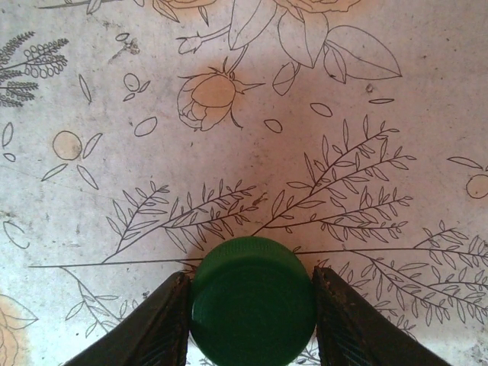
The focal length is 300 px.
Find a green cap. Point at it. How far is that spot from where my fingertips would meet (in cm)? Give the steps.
Where the fingertips would meet: pixel (251, 285), depth ≈ 9.6 cm
Green cap: pixel (253, 303), depth ≈ 8.5 cm
Forward = object depth − fingertip depth = 8.5 − 9.6 = -1.1 cm
Right of the fingertips ≈ 0.0 cm
Down from the fingertips ≈ 0.2 cm
Distance = √(forward² + right² + down²) = √((-1.1)² + 0.0² + 0.2²) = 1.1 cm
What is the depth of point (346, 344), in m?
0.069
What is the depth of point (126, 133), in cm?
9.2
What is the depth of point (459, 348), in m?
0.100
